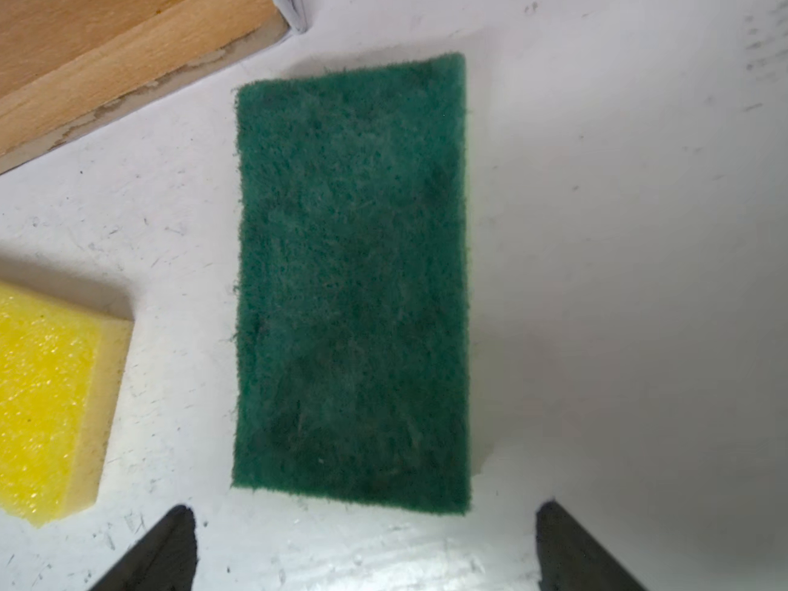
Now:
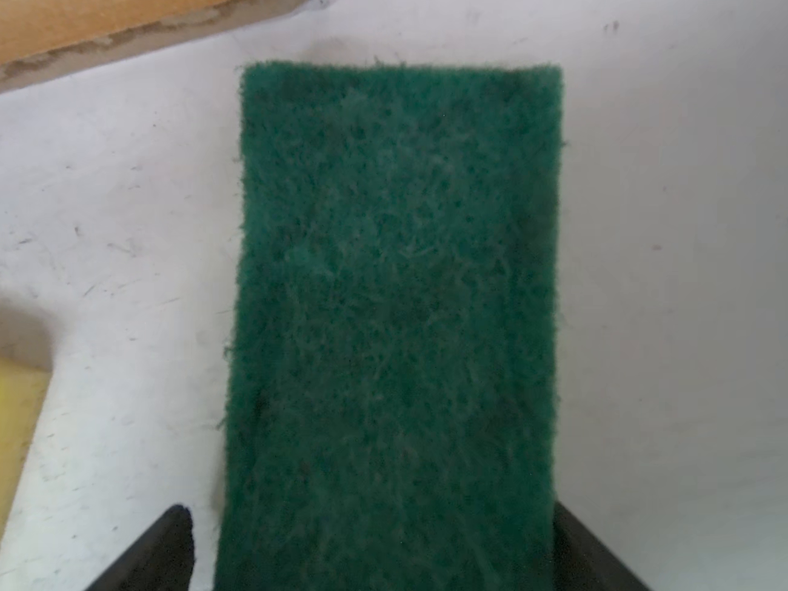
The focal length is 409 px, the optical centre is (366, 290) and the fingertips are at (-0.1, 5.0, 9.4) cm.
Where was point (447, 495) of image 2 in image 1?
[386, 380]
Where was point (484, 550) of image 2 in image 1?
[412, 418]
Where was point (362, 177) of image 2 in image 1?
[321, 156]
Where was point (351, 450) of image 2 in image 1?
[319, 352]
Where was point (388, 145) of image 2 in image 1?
[338, 130]
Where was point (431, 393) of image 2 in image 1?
[373, 308]
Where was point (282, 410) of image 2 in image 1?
[272, 327]
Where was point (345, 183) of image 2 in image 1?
[309, 162]
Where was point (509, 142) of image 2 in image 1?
[424, 116]
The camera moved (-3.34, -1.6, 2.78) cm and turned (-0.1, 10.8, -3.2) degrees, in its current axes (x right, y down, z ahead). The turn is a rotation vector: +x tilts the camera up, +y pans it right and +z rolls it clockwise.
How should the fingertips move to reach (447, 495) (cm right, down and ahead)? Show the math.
Same point in image 1: (386, 380)
Lens distortion: small
Corrected for the turn = (386, 380) rotated by (0.1, -10.8, 3.2) degrees = (303, 379)
Parallax in x = 303 - 447 = -144 px
Pixels from centre = 303 - 366 = -63 px
Depth = (focal length · move right - pixels from centre · move ahead) / parallax = (409 · (-3.34) - (-63) · 2.78) / (-144) = (-1366.06 - (-175.14)) / (-144) = -1190.92 / (-144) = 8.3 cm
Right of the camera ≈ 1.6 cm
Down from the camera ≈ 3.9 cm
From the fingertips = (right, down, depth) - fingertips = (1.6, 3.9, 8.3) - (-0.1, 5.0, 9.4) = (1.7, -1.1, -1.1) cm
Between the fingers? maybe
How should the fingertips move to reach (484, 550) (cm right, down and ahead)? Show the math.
Same point in image 1: (412, 418)
Lens distortion: small
Corrected for the turn = (412, 418) rotated by (0.1, -10.8, 3.2) degrees = (327, 417)
Parallax in x = 327 - 484 = -157 px
Pixels from centre = 327 - 366 = -39 px
Depth = (focal length · move right - pixels from centre · move ahead) / parallax = (409 · (-3.34) - (-39) · 2.78) / (-157) = (-1366.06 - (-108.42)) / (-157) = -1257.64 / (-157) = 8.0 cm
Right of the camera ≈ 2.3 cm
Down from the camera ≈ 4.8 cm
From the fingertips = (right, down, depth) - fingertips = (2.3, 4.8, 8.0) - (-0.1, 5.0, 9.4) = (2.4, -0.2, -1.4) cm
Between the fingers? maybe
